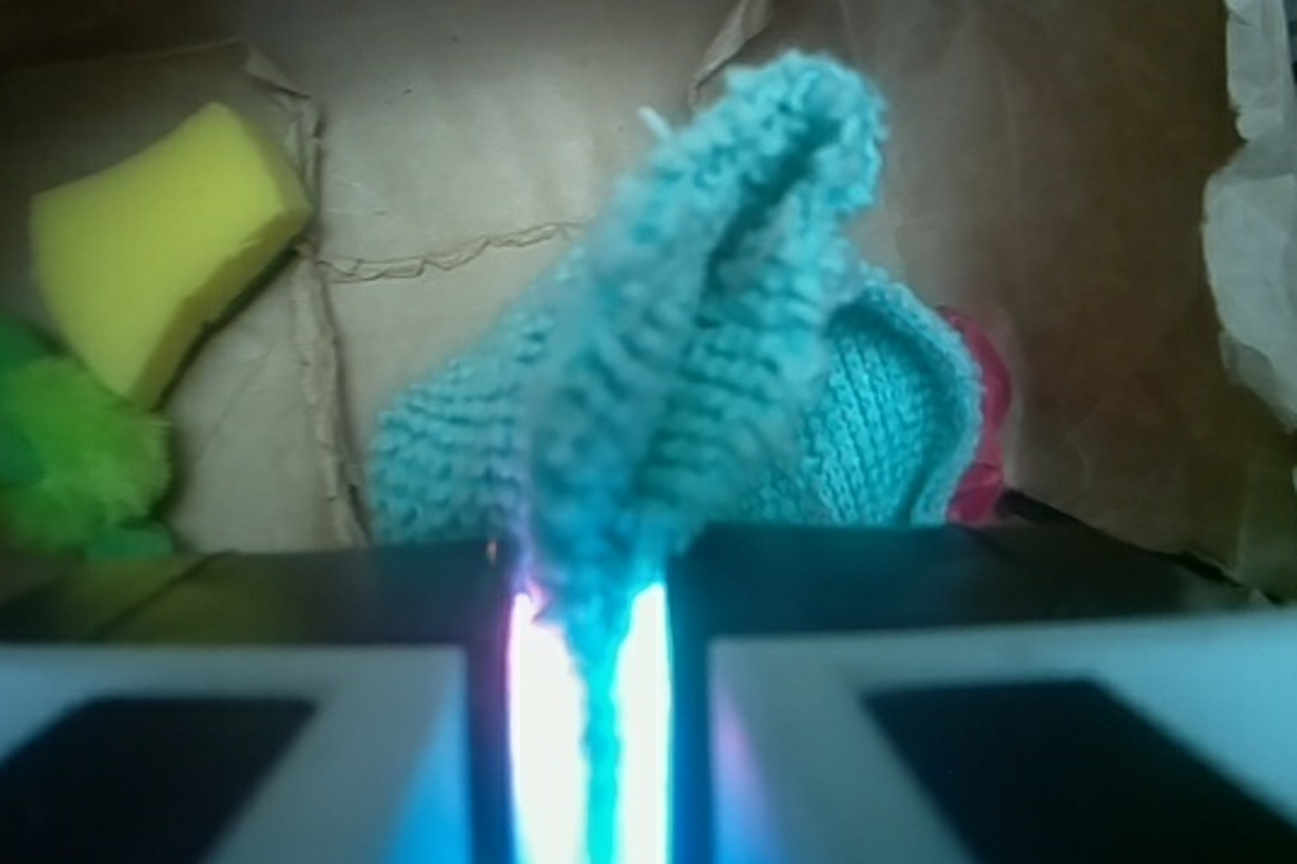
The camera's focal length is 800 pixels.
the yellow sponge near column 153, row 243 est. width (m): 0.038
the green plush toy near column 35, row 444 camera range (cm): 15.0
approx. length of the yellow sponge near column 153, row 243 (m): 0.058
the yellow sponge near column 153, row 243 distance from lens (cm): 16.1
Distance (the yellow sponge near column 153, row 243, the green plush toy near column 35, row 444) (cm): 4.5
